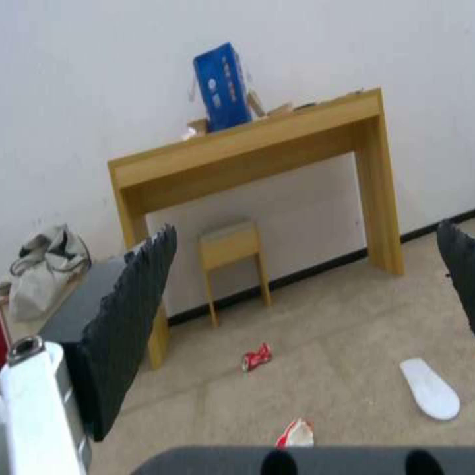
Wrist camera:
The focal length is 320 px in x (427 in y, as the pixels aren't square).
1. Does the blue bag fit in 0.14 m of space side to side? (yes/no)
No
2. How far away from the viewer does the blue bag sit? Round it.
Around 1.6 m.
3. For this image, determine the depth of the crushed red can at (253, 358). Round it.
It's 1.4 m away.
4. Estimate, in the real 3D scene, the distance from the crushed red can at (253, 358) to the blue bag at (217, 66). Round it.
I get 1.1 m.
